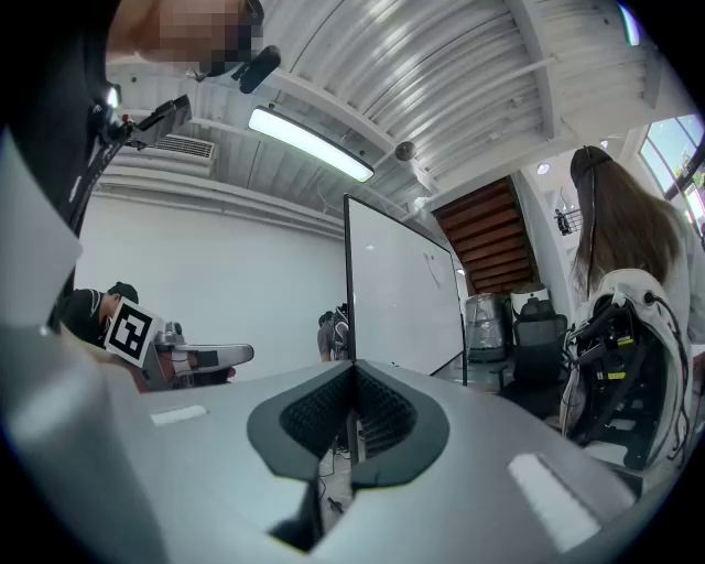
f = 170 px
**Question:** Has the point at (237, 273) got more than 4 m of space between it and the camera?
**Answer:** No

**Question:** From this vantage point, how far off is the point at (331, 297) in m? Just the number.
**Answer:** 2.61

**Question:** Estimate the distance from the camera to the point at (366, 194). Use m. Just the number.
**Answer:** 2.27

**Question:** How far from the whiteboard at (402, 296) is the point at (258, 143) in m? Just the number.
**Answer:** 2.01

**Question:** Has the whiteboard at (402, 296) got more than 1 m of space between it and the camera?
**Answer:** No

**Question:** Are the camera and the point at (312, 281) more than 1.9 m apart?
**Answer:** Yes

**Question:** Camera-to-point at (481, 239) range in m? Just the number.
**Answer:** 2.29

